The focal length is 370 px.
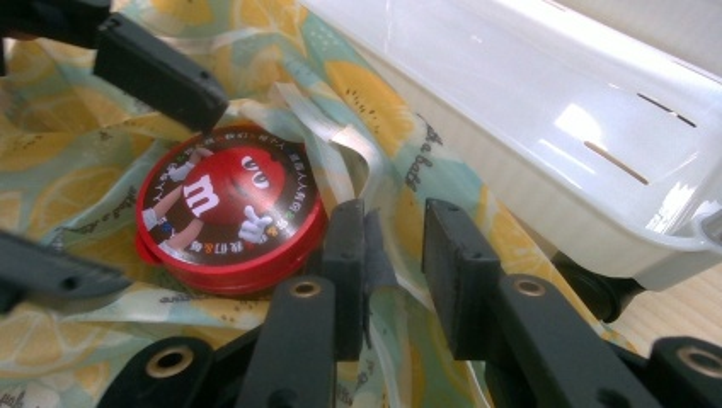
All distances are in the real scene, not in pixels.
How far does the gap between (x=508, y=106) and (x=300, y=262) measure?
16.3cm

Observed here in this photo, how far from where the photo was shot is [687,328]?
184mm

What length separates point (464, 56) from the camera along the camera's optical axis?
0.790 ft

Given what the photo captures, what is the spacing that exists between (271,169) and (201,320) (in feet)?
0.181

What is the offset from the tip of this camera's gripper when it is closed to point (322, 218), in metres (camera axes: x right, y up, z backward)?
(-0.022, 0.001, -0.015)

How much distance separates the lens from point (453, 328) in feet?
0.247

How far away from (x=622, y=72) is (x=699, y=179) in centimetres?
9.0

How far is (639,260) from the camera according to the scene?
13.9 cm

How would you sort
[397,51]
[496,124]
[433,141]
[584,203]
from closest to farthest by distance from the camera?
[433,141] < [584,203] < [496,124] < [397,51]

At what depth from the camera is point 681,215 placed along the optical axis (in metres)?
0.172

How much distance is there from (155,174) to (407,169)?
0.090 m

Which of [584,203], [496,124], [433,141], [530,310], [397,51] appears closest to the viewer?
[530,310]

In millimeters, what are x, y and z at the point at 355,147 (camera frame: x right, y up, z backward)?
(-2, 18, -116)

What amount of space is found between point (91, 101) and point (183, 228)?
69 millimetres

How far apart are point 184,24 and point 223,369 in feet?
0.490

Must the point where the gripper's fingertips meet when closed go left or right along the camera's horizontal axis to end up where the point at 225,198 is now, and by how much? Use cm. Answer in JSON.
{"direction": "left", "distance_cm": 5.4}

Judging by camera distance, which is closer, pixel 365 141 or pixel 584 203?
pixel 365 141

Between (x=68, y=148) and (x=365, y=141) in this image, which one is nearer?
(x=365, y=141)

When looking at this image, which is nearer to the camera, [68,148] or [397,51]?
[68,148]

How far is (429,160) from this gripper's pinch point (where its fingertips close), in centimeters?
2.3

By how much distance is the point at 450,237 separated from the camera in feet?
0.257

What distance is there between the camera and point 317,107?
12.9 centimetres

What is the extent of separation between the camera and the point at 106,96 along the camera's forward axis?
140mm

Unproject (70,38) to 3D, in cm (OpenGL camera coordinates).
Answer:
(-9.2, 5.3, -11.7)

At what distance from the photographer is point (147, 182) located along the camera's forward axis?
13.1 centimetres

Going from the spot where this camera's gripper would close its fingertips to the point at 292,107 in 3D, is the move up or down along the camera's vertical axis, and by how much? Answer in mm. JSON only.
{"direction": "up", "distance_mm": 42}

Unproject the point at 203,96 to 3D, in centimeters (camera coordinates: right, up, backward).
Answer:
(-5.3, 3.6, -12.4)
